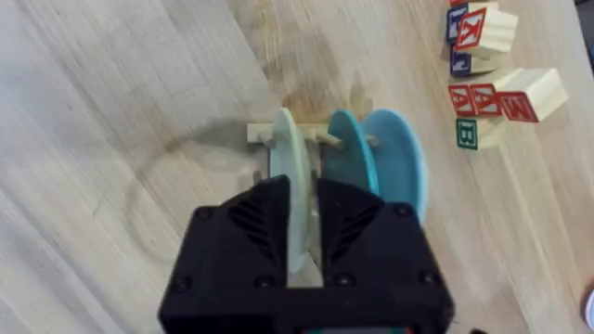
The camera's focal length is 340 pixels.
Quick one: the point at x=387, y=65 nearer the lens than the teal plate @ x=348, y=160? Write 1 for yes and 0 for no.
0
